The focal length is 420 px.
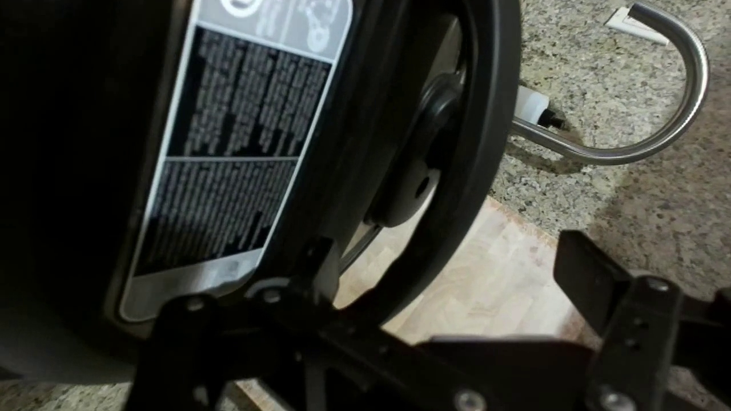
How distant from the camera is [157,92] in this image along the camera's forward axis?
0.278ft

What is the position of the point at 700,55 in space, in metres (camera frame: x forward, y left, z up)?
(0.503, -0.399, 0.181)

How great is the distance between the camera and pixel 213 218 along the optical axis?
0.381 ft

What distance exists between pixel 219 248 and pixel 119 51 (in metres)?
0.063

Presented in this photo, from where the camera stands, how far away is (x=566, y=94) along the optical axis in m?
0.704

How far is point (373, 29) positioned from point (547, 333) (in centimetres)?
44.3

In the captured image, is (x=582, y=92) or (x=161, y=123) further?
(x=582, y=92)

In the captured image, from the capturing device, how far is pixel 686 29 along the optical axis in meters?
0.511

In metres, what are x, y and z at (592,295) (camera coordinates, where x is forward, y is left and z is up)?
(0.136, -0.073, -0.029)

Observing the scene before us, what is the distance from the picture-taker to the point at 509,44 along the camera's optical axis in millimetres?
116

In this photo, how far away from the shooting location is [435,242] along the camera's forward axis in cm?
13.4

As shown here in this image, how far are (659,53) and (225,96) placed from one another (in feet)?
2.865

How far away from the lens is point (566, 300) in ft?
1.586

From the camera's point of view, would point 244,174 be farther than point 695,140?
No

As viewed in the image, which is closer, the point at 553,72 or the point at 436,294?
the point at 436,294

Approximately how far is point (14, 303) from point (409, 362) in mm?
88

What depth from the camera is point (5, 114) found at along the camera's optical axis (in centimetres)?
7.3

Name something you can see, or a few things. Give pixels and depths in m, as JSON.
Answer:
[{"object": "pale board", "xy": [485, 274], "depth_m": 0.501}, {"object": "curved metal tube", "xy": [616, 157], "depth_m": 0.554}, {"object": "lid", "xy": [86, 200], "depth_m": 0.089}]
